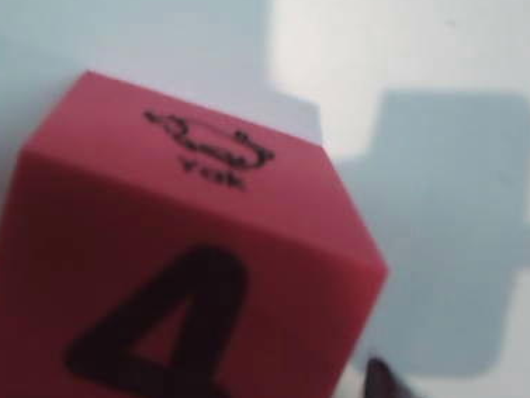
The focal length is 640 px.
The gap between the jaw tips and the red block is about 0.023 meters.
